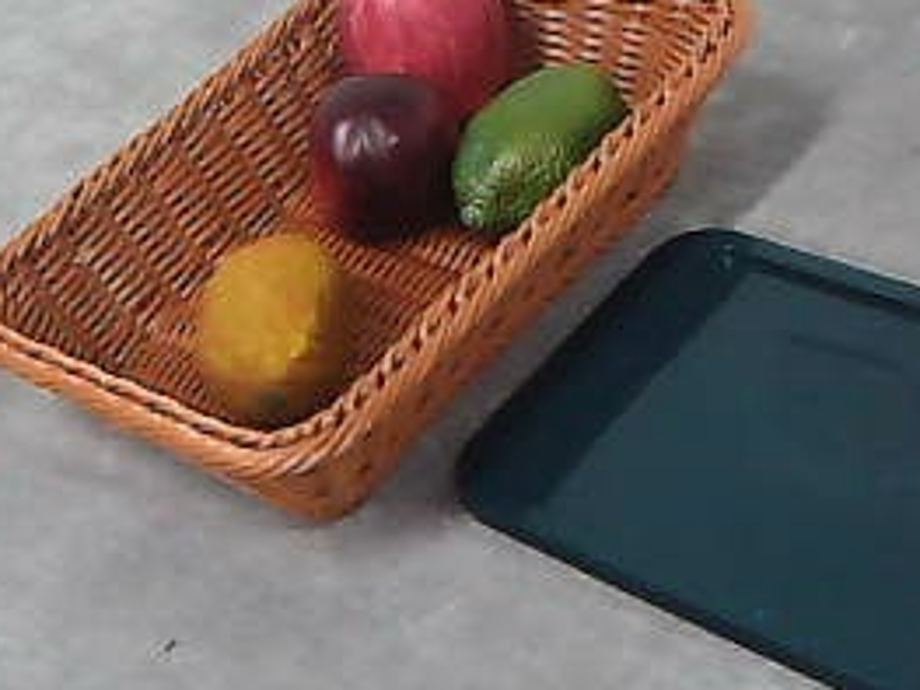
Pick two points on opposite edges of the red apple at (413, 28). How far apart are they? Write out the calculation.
Actual size ≈ 6.6 cm
Opposite edges: (341, 28), (505, 28)
Size in the image = 505 - 341 = 164 px
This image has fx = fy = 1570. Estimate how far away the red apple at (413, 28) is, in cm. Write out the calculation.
Distance from the camera = focal length * actual size / size in the image = 1570 * 6.6 / 164 = 63.2 cm
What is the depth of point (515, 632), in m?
0.509
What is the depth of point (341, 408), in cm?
50.0
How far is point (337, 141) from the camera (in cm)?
60.8
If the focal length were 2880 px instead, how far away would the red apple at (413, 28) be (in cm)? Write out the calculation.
Distance from the camera = focal length * actual size / size in the image = 2880 * 6.6 / 164 = 115.9 cm
